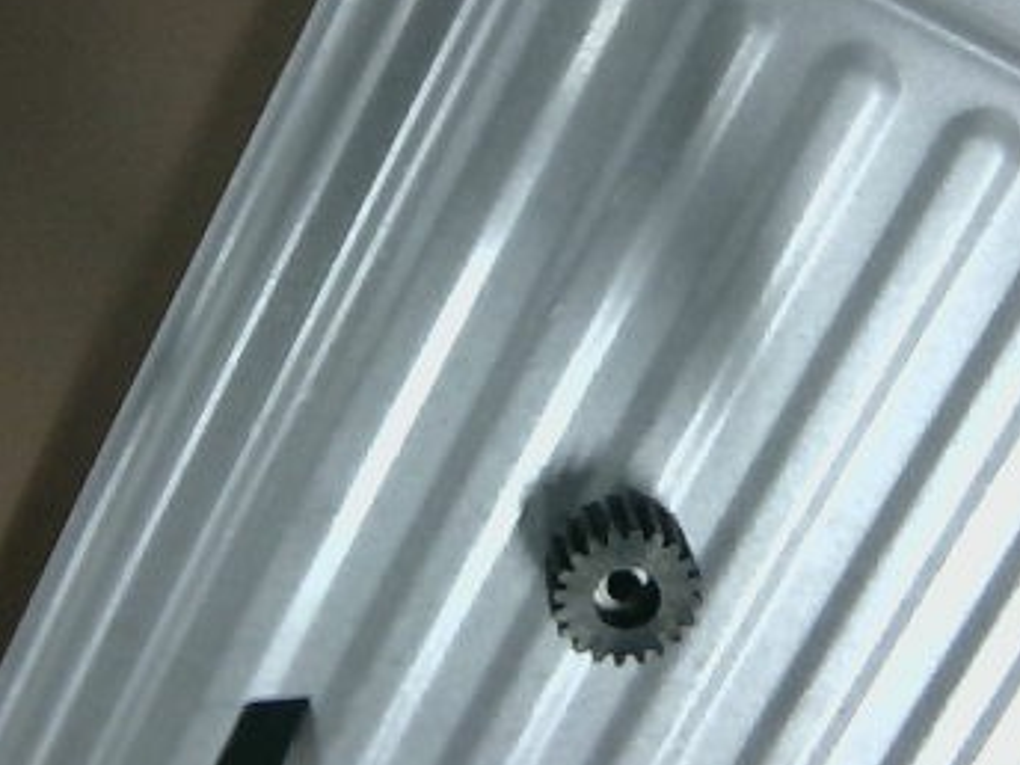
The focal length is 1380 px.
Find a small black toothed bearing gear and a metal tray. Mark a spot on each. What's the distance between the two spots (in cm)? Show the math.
Small black toothed bearing gear: at (621, 570), depth ≈ 19.3 cm
Metal tray: at (727, 155), depth ≈ 19.1 cm
Gap in the image plane ≈ 6.0 cm
Depth gap = 19.3 − 19.1 = 0.2 cm
Distance = √(gap in the image plane² + depth gap²) = √(6.0² + 0.2²) = 6.0 cm
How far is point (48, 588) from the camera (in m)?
0.193
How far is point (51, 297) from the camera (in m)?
0.194
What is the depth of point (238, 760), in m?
0.133
